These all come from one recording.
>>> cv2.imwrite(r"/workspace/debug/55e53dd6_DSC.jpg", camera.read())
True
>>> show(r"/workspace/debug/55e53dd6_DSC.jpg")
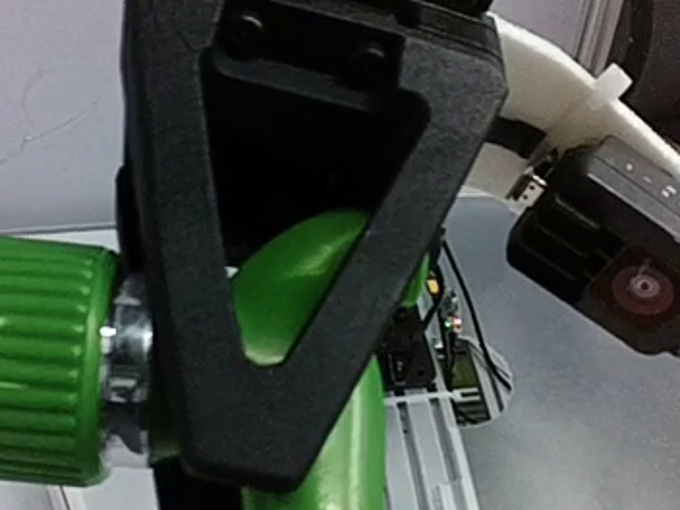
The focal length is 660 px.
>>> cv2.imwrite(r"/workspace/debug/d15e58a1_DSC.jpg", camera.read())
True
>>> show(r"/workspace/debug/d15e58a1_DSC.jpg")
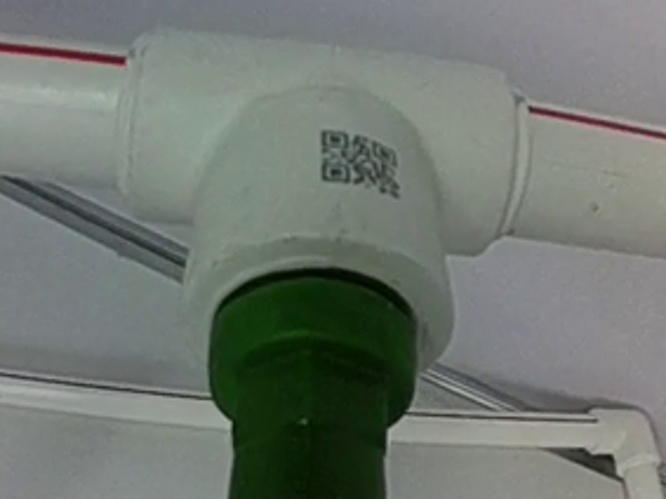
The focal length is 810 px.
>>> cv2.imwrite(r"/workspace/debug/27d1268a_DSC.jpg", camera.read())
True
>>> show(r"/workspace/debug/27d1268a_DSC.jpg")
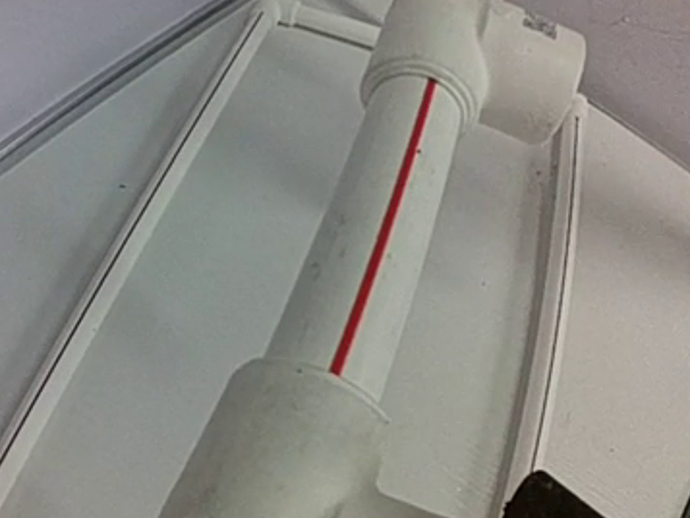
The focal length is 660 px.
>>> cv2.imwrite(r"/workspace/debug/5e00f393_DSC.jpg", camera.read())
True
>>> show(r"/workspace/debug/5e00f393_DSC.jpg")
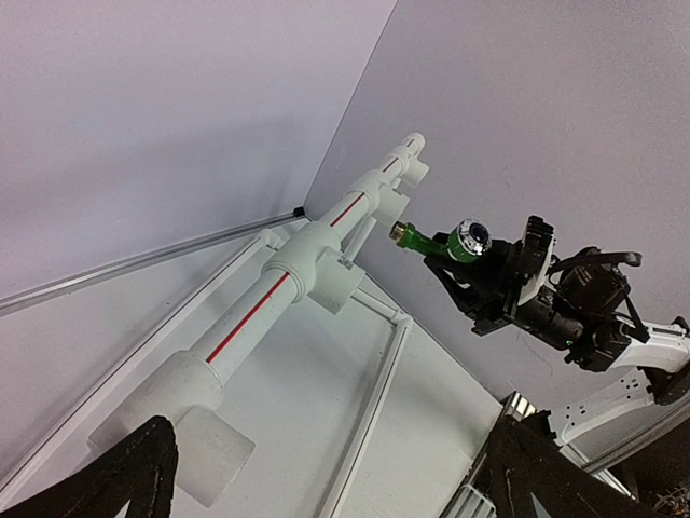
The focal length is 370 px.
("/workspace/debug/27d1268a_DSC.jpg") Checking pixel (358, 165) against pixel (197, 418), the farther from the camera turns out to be pixel (197, 418).
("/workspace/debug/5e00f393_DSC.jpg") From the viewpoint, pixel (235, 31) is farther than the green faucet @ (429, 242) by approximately 135 millimetres.
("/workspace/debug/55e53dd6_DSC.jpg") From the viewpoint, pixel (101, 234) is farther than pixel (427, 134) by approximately 607 millimetres.
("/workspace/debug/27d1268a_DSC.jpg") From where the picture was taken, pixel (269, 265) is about 583 millimetres away.
